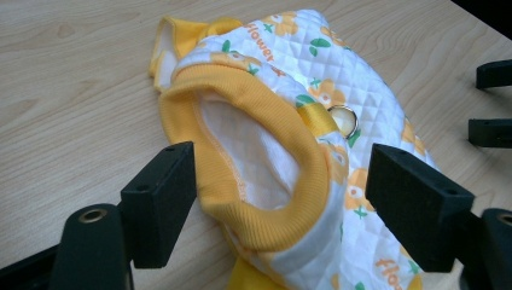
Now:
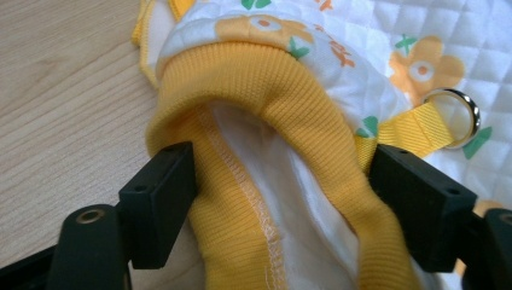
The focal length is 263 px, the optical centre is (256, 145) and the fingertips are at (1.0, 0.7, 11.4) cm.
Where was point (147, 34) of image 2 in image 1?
[160, 68]
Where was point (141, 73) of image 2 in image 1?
[154, 91]
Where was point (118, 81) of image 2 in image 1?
[137, 96]
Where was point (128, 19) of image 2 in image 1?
[143, 60]
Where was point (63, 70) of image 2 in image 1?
[98, 87]
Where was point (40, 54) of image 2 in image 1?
[82, 77]
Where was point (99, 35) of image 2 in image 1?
[124, 68]
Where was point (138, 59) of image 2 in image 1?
[151, 83]
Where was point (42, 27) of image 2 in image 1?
[84, 61]
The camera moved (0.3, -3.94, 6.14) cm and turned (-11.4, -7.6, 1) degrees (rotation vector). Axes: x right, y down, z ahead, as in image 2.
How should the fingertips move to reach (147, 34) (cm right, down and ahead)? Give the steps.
Same point in image 1: (160, 68)
Lens distortion: small
Without the rotation = (160, 68) rotated by (11.4, 7.6, -1) degrees = (190, 13)
Disparity in x = 190 - 147 = 43 px
Pixels from centre = 190 - 256 = -66 px
Depth = (focal length × move right - pixels from centre × move ahead) / disparity = (263 × 0.3 - (-66) × 6.14) / 43 = (78.9 - (-405.24)) / 43 = 484.14 / 43 = 11.3 cm
Right of the camera = (x - centre x) × depth / focal length = (147 - 256) × 11.3 / 263 = -4.7 cm
Down from the camera = (y - centre y) × depth / focal length = (34 - 145) × 11.3 / 263 = -4.8 cm
From the fingertips = (right, down, depth) - fingertips = (-4.7, -4.8, 11.3) - (1.0, 0.7, 11.4) = (-5.7, -5.5, -0.1) cm
Would the fingertips close on that exact spot? no
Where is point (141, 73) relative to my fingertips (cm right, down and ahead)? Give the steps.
Same point in image 1: (154, 91)
Lens distortion: small
Without the rotation = (154, 91) rotated by (11.4, 7.6, -1) degrees = (186, 39)
Disparity in x = 186 - 141 = 45 px
Pixels from centre = 186 - 256 = -70 px
Depth = (focal length × move right - pixels from centre × move ahead) / disparity = (263 × 0.3 - (-70) × 6.14) / 45 = (78.9 - (-429.8)) / 45 = 508.7 / 45 = 11.3 cm
Right of the camera = (x - centre x) × depth / focal length = (141 - 256) × 11.3 / 263 = -4.9 cm
Down from the camera = (y - centre y) × depth / focal length = (73 - 145) × 11.3 / 263 = -3.1 cm
From the fingertips = (right, down, depth) - fingertips = (-4.9, -3.1, 11.3) - (1.0, 0.7, 11.4) = (-5.9, -3.8, -0.1) cm
Would the fingertips close on that exact spot? no
